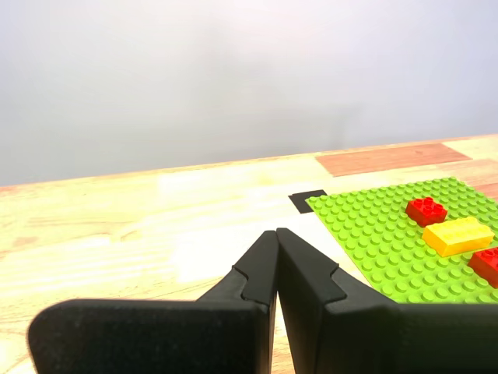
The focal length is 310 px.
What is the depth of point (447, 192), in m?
0.440
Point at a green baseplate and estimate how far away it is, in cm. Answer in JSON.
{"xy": [369, 222], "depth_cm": 37.5}
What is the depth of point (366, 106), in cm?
114.5
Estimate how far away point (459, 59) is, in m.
1.141
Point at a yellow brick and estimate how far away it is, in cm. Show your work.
Pixel: (461, 235)
Edge pixels: (427, 243), (490, 229)
Size in the image = sqrt((490 - 427)**2 + (243 - 229)**2) = 65 px
Physical size ~ 7.0 cm
Depth = focal length * physical size / size in the image = 310 * 7.0 / 65 = 33.4 cm
